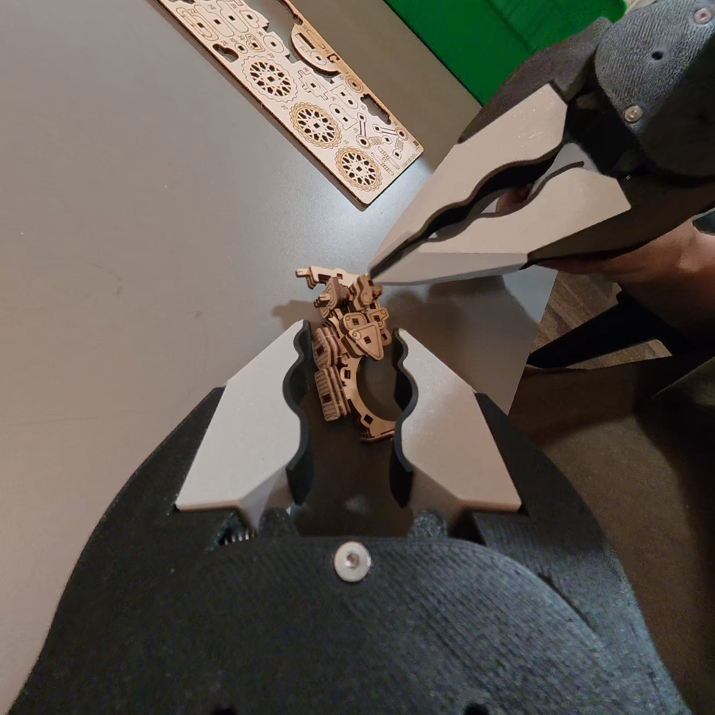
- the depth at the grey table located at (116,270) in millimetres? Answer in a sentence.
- It's roughly 124 millimeters from the lens.
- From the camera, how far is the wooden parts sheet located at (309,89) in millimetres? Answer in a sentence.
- That's 197 millimeters.
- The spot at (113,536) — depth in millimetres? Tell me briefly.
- Roughly 57 millimeters.
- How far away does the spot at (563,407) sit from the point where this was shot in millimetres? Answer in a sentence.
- It's about 235 millimeters away.
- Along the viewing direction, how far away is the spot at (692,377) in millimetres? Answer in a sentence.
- I'd estimate 221 millimeters.
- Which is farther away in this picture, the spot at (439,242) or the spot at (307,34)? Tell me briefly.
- The spot at (307,34).
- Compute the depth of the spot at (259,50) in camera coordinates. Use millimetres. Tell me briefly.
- Depth: 186 millimeters.
